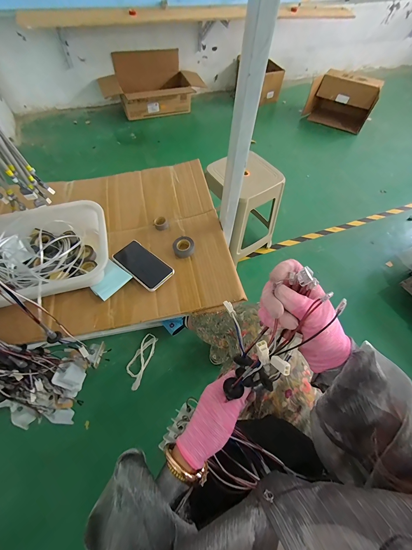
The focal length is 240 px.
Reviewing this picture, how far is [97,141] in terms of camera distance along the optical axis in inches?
70.87

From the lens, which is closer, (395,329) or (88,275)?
(88,275)

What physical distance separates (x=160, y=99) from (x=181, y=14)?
0.491 m

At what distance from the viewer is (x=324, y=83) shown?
6.190 ft

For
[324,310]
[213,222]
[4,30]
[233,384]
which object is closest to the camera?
[324,310]

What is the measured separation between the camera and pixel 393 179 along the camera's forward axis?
177.4 cm

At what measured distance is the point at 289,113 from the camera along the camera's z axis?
6.758 feet

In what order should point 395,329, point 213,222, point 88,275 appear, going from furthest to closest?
point 395,329 → point 213,222 → point 88,275

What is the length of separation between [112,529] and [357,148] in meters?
2.438

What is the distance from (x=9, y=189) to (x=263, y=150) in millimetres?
1776

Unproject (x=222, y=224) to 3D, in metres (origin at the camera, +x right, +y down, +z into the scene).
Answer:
(0.043, -0.134, 0.639)

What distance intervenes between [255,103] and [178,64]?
6.947ft

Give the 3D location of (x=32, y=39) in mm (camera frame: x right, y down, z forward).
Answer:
(-1131, -1534, 1562)

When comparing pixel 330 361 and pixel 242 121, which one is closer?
pixel 330 361

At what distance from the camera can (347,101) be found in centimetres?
192.7

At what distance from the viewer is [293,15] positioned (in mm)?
1674

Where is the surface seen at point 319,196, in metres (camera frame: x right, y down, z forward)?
(0.840, -0.578, 1.775)

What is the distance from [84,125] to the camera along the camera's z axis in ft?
6.018

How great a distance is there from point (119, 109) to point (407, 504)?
2.491 metres

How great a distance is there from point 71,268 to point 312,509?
23.00 inches

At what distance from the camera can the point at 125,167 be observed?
1.718m

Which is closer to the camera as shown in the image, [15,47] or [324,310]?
[324,310]

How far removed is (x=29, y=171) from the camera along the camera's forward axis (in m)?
0.527
